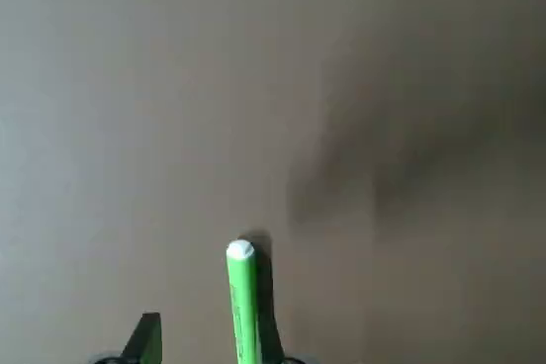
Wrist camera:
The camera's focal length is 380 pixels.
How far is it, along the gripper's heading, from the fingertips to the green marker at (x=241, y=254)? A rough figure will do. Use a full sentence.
Along the tool axis, the green marker at (x=241, y=254) sits beyond the tool tip by 0.06 m.
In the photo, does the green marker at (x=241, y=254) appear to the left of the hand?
no
